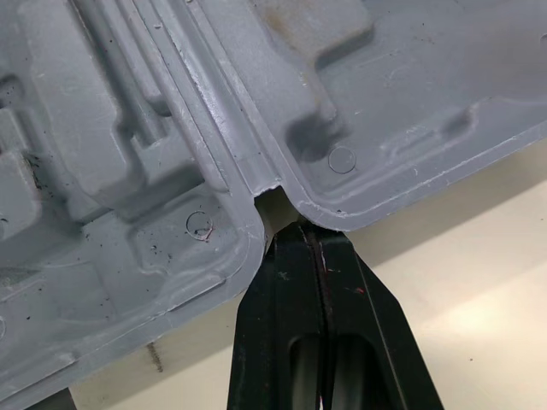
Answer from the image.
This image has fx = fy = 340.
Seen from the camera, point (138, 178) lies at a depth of 94 mm.
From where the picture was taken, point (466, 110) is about 90 mm away.
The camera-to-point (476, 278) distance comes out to 95 mm.
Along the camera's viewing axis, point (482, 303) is 95 mm out.
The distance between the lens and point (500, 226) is 95 mm.
